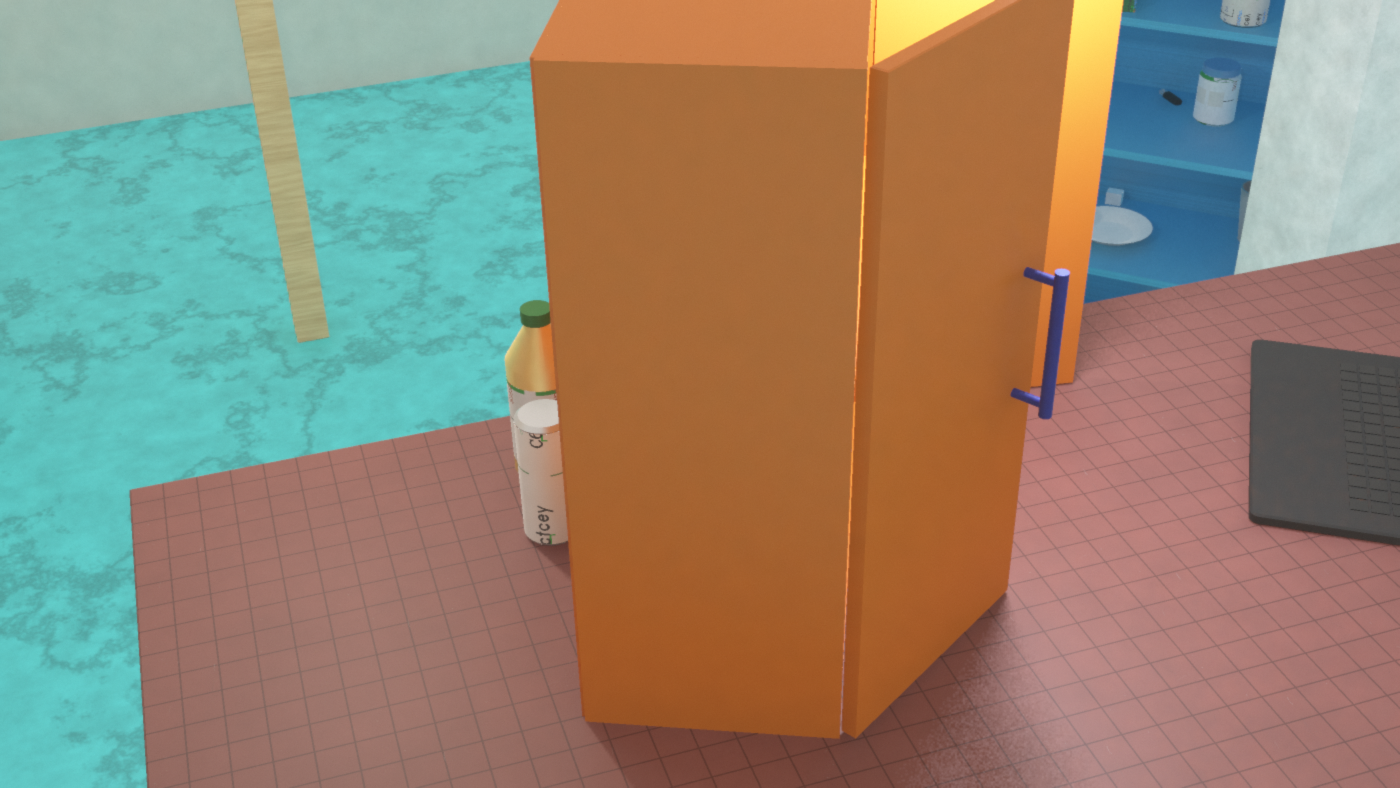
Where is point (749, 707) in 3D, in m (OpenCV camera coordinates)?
(0.039, 0.250, 1.294)

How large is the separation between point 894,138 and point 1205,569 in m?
0.65

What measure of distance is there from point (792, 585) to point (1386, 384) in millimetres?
812

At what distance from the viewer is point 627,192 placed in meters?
1.05

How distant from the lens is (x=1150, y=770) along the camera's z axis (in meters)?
1.27

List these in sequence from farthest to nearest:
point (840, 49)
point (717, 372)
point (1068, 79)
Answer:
point (1068, 79)
point (717, 372)
point (840, 49)

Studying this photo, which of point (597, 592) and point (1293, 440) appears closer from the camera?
point (597, 592)

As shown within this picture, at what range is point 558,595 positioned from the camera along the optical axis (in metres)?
1.45

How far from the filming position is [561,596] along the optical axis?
1.45m

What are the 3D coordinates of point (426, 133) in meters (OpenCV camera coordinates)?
(-0.698, -0.664, 4.147)

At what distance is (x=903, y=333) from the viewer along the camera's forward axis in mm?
1119

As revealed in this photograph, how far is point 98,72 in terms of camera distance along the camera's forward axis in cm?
415.0

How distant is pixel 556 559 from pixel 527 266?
2121mm

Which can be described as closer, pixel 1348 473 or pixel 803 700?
pixel 803 700

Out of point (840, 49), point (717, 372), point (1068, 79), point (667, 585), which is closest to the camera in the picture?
point (840, 49)

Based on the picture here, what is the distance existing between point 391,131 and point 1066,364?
2795 millimetres

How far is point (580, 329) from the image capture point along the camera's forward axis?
3.655 ft

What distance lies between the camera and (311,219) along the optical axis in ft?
12.34

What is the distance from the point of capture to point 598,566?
4.036 feet

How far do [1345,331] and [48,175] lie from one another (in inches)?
126.40

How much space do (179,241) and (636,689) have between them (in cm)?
270.3

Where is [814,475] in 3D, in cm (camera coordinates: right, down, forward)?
(8.2, 5.8, 116.0)
